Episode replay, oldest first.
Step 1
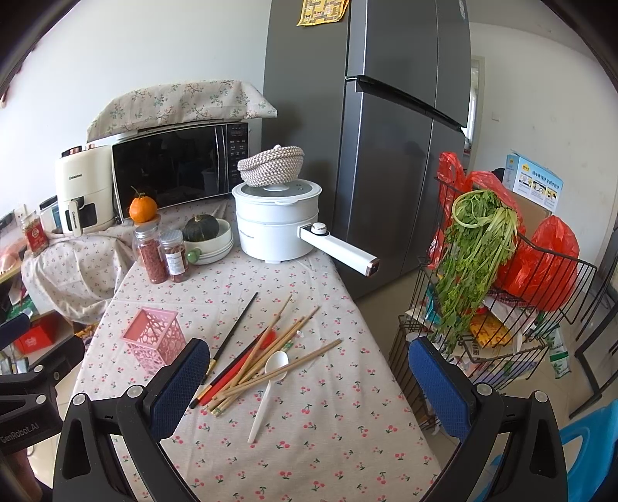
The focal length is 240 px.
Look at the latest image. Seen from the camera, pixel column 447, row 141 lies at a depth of thirty-two inches.
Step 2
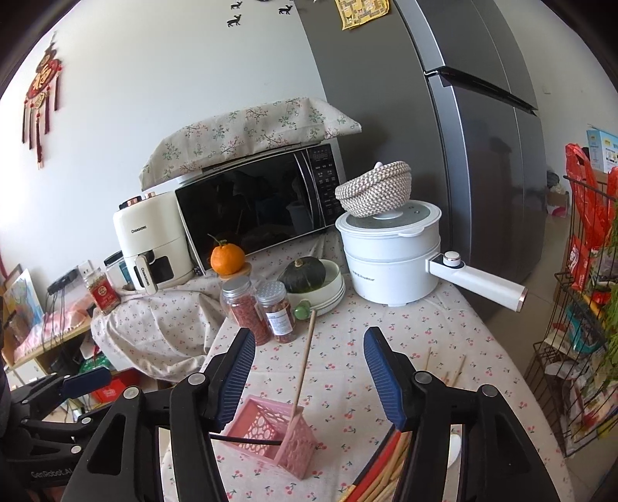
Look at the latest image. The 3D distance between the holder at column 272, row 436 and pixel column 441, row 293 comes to seventeen inches.
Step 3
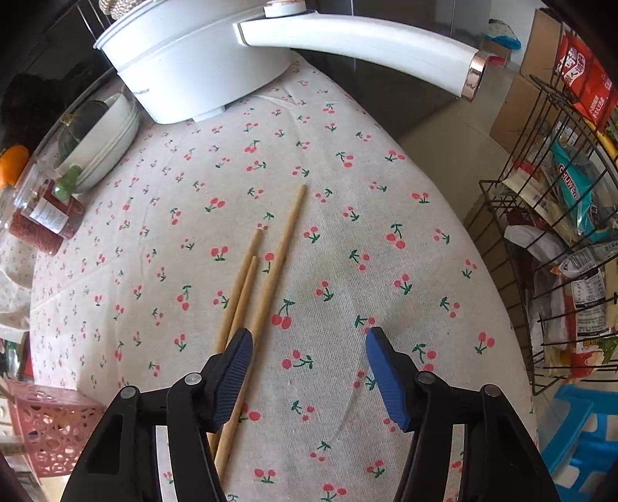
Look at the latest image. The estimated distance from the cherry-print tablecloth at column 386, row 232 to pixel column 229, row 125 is eight inches.
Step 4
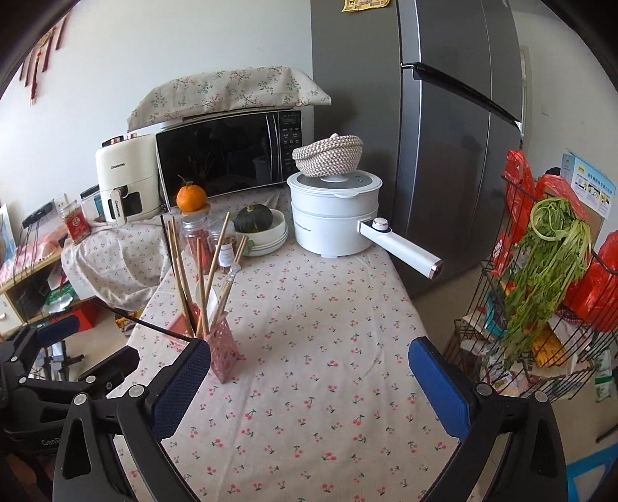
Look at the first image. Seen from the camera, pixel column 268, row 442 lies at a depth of ten inches.
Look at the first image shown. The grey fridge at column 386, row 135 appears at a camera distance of twenty-three inches.
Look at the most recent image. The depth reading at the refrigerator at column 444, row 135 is twenty inches.
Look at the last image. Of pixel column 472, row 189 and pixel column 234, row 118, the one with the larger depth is pixel column 472, row 189.
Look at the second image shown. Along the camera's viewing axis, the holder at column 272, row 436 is eleven inches out.
